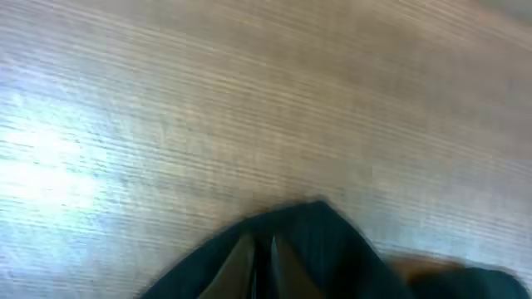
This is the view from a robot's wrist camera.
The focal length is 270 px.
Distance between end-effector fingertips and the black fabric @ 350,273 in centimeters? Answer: 4.9 cm
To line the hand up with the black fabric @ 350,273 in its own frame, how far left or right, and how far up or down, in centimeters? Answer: right by 3.8 cm, then down by 2.9 cm
